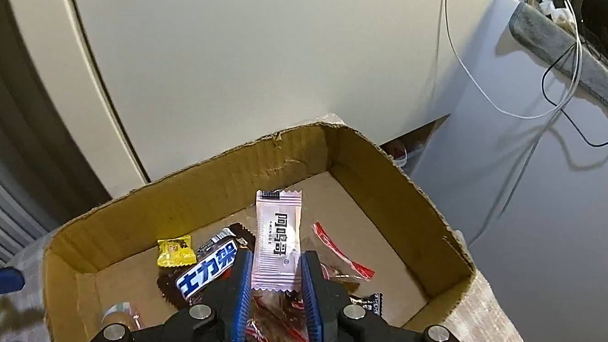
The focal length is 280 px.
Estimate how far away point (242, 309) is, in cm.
8.4
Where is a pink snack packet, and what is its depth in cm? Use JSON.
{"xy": [277, 270], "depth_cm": 13.1}
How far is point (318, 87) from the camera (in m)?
0.301
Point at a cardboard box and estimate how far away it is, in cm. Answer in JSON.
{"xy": [100, 260], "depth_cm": 19.5}
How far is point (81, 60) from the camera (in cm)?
15.1
